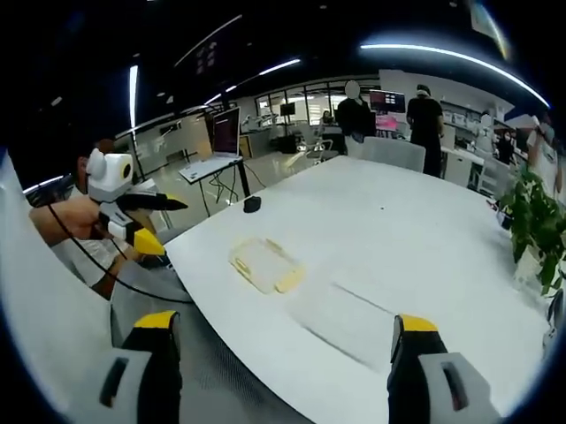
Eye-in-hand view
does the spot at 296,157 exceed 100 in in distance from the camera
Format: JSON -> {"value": true}
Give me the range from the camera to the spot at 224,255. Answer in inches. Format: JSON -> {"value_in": 18.7}
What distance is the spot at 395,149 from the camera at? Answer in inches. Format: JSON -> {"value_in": 38.1}
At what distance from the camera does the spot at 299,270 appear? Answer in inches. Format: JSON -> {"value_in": 15.8}
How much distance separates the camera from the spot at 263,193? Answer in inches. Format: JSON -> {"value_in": 31.3}
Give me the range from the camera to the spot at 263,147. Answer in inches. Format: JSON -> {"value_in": 195.1}
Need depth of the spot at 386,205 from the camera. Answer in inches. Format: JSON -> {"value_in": 23.0}
